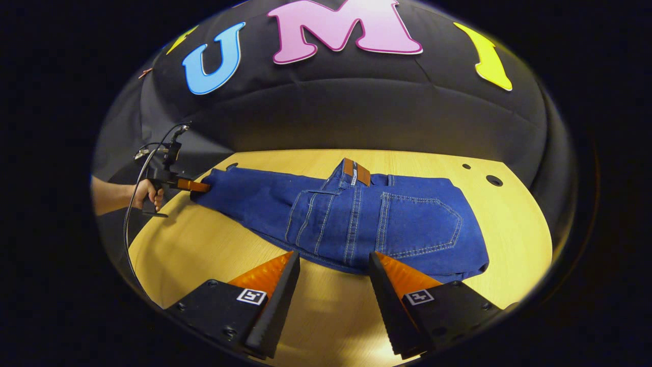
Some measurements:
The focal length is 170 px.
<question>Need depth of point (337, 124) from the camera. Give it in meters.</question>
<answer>Roughly 0.452 meters.</answer>
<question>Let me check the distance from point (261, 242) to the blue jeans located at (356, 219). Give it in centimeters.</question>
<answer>Roughly 17.0 centimeters.</answer>
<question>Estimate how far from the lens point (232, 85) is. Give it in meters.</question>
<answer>Roughly 0.383 meters.</answer>
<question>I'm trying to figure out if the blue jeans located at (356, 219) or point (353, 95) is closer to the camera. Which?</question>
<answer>The blue jeans located at (356, 219).</answer>
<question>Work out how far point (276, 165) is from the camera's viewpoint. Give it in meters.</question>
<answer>Roughly 0.501 meters.</answer>
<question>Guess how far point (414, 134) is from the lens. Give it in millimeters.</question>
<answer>Roughly 403 millimeters.</answer>
